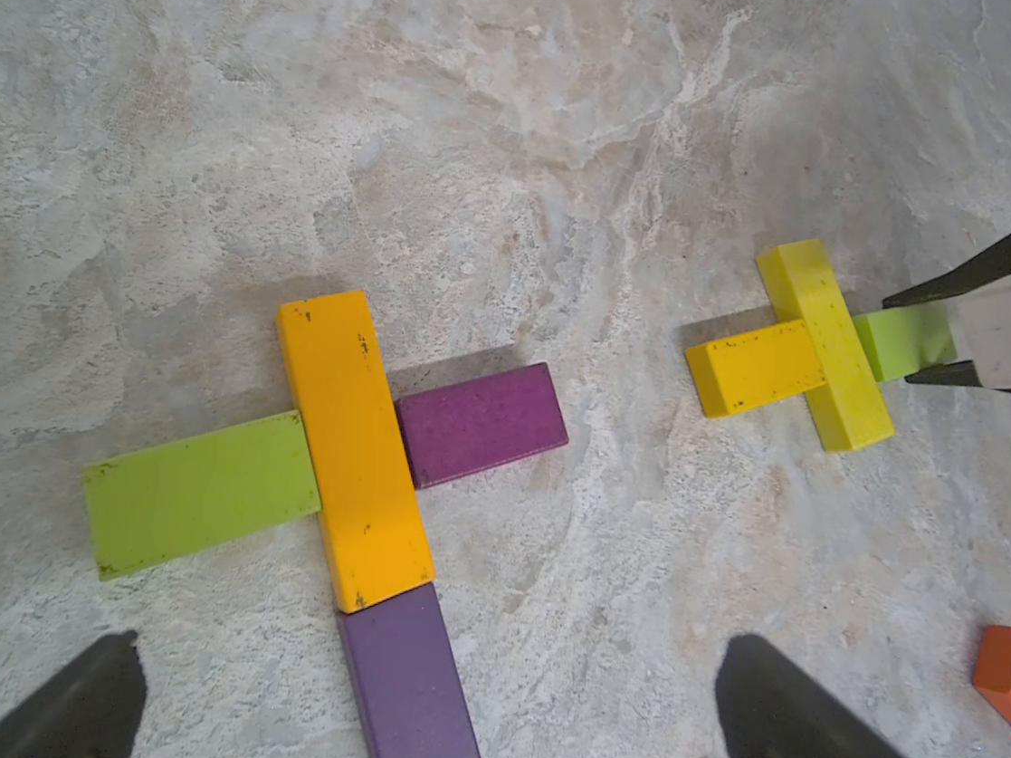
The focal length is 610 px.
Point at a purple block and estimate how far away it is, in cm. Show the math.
Location: (418, 734)
Opposite edges: (362, 726), (464, 699)
Size in the image = √((464 − 362)² + (726 − 699)²) = 106 px
Actual size ≈ 3.0 cm
Depth = focal length × actual size / size in the image = 610 × 3.0 / 106 = 17.3 cm
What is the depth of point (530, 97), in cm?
26.6
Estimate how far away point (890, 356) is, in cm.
28.0
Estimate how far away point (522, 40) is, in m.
0.273
